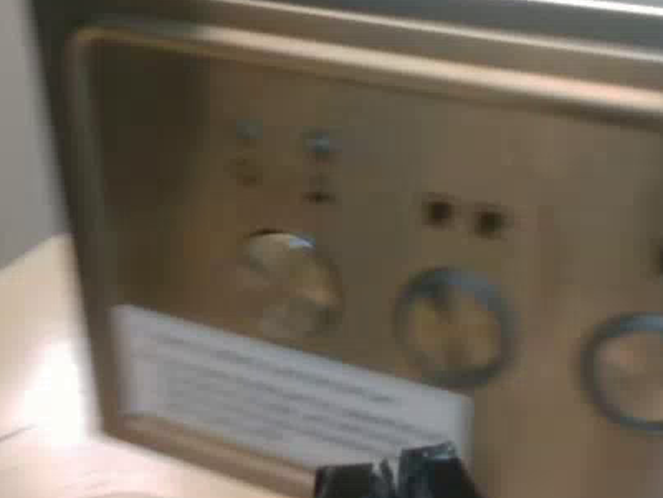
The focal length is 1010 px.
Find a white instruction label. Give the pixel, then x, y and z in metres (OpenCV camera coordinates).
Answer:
(286, 392), at (-0.008, 0.026, 0.180)

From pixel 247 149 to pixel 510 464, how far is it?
0.067m

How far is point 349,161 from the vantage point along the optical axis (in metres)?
0.152

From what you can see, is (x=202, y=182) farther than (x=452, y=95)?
Yes

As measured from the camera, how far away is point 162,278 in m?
0.182

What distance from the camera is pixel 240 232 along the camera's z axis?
0.551 feet

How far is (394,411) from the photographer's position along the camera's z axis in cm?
17.0

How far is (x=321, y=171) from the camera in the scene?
0.155 metres

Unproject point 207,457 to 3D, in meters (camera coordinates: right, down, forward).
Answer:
(-0.024, 0.041, 0.198)

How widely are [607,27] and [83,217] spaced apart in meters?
0.100

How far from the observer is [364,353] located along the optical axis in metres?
0.167

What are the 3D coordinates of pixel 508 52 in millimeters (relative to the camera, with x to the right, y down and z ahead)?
(23, -26, 133)

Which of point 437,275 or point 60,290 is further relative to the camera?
point 60,290

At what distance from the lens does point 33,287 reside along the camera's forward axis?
702mm

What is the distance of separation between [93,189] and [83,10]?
0.103 ft

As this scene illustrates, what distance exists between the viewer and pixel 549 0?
5.13 inches

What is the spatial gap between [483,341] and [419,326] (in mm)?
11
